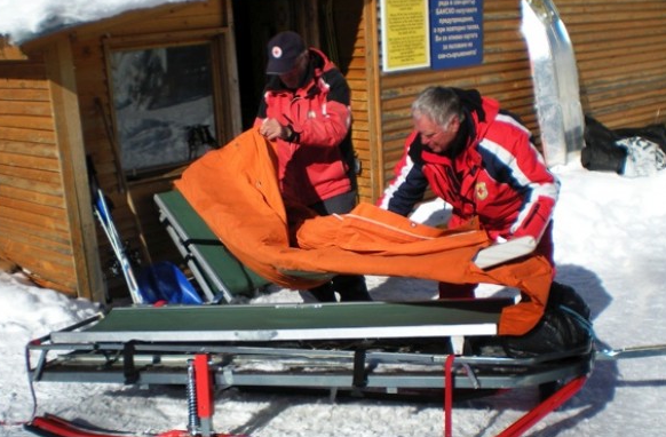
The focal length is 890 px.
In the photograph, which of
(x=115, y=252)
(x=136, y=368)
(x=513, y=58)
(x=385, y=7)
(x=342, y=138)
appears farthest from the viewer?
(x=513, y=58)

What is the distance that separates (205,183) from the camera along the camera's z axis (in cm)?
517

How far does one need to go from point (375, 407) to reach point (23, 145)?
3358 millimetres

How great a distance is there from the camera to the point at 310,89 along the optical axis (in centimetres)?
555

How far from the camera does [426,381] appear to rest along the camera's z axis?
155 inches

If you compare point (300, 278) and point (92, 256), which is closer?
point (300, 278)

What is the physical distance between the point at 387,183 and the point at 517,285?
15.8 ft

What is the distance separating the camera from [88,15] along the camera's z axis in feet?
18.5

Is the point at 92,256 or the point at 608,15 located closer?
the point at 92,256

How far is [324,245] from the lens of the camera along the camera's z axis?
455 cm

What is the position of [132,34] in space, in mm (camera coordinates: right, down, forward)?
(-1571, -1437, 6947)

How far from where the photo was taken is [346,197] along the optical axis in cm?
580

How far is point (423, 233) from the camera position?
4.29 m

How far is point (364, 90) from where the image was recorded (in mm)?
8402

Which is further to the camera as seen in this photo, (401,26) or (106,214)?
(401,26)

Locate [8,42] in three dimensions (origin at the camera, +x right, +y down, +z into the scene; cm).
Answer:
(-202, -109, 553)

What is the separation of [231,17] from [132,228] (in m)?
2.00

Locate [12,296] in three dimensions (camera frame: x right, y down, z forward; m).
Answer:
(-2.24, 0.55, 6.18)

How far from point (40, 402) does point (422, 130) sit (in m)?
2.59

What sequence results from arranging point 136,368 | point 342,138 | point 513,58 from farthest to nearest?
point 513,58 > point 342,138 > point 136,368

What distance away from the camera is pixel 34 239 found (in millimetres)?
6632

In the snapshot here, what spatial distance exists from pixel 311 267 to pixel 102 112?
326 centimetres

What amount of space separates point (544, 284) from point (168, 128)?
4.48 metres
